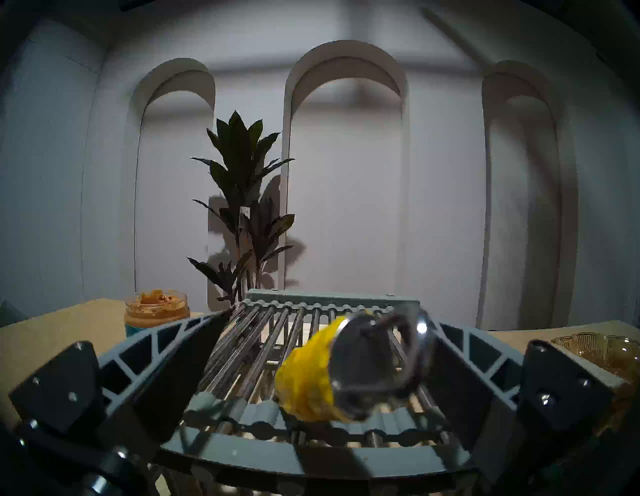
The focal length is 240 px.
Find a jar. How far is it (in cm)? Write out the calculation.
Pixel: (152, 309)
Edge pixels: (124, 317), (186, 297)
Apparent size = sqrt((186 - 124)^2 + (317 - 297)^2) = 65 px
Physical size ≈ 7.2 cm
Depth = focal length * physical size / apparent size = 240 * 7.2 / 65 = 26.6 cm
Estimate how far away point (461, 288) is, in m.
1.452
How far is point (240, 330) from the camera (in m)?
0.207
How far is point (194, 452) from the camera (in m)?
0.075
